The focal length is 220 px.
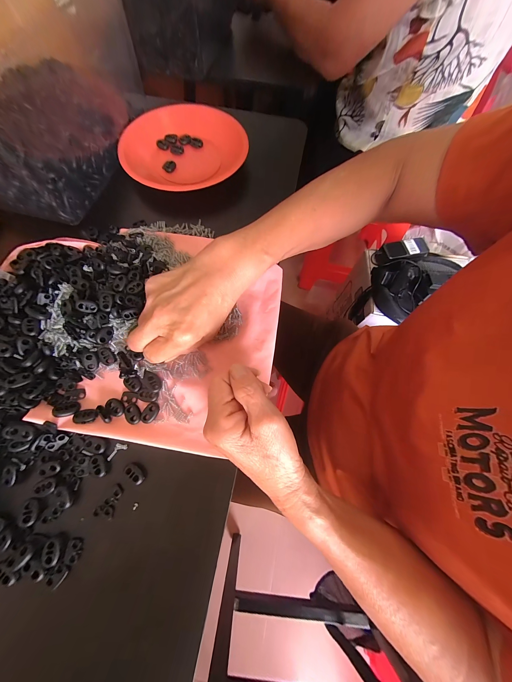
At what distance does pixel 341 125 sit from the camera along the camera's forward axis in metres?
0.592

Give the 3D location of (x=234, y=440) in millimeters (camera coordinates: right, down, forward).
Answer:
(-16, 75, 164)

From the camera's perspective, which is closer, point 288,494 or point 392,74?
point 288,494

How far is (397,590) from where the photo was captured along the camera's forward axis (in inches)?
6.66

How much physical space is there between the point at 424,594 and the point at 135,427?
0.954 feet

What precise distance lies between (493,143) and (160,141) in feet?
1.425

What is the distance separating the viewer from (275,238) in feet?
0.706

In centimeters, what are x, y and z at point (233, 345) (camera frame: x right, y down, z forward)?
(-2.7, 0.5, 25.7)

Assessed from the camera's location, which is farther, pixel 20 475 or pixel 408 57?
pixel 408 57

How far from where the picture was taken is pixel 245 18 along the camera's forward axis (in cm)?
49.6

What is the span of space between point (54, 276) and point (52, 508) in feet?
0.805

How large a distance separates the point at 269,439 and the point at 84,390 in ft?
0.706

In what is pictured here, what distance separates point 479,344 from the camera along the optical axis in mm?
182

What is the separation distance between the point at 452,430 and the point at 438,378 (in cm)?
4.5

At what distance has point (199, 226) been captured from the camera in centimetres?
31.5

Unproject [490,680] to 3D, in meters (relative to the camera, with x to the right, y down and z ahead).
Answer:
(0.167, 0.242, 0.154)

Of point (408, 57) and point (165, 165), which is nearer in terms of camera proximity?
point (165, 165)

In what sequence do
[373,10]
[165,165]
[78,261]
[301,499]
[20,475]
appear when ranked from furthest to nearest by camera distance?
[373,10] → [165,165] → [78,261] → [20,475] → [301,499]

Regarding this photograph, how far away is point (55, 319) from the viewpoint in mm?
246

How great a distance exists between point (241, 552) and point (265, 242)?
2.645ft

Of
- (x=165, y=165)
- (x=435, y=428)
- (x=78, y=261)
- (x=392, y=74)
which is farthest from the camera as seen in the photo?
(x=392, y=74)

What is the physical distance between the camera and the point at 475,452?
0.541ft

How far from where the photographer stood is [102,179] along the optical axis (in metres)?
0.333
